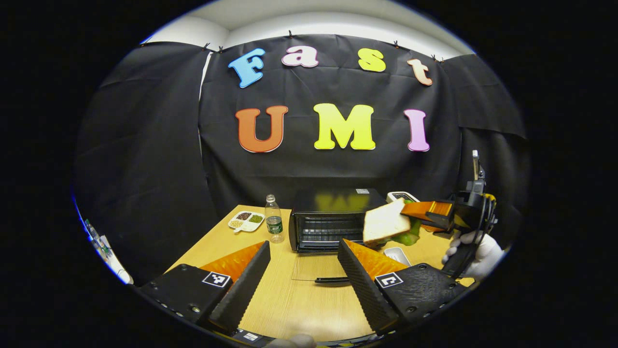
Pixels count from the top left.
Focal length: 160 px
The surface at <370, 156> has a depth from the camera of 0.82 m.
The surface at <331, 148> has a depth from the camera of 0.84 m.
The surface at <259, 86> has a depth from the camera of 0.75 m.
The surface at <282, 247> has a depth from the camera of 0.53 m.
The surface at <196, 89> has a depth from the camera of 0.64 m.
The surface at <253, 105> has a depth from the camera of 0.79 m.
